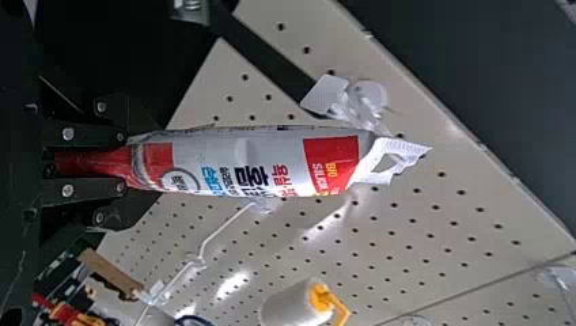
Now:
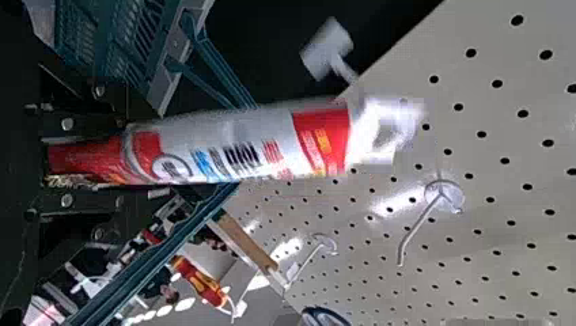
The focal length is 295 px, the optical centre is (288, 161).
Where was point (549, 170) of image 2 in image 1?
hidden
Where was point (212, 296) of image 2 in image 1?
out of view
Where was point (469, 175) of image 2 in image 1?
hidden
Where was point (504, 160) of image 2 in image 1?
hidden
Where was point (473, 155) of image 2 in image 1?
hidden
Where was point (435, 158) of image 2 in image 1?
hidden
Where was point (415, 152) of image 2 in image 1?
hidden
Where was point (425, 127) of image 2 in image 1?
hidden
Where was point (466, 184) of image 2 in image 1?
hidden
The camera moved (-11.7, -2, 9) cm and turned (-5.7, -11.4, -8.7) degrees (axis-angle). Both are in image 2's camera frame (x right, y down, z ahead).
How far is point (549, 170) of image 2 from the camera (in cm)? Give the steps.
In image 1: hidden, so can't triangulate
Depth ~ 21.8 cm
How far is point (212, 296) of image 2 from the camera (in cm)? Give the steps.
In image 1: out of view, so can't triangulate
Depth ~ 44.5 cm
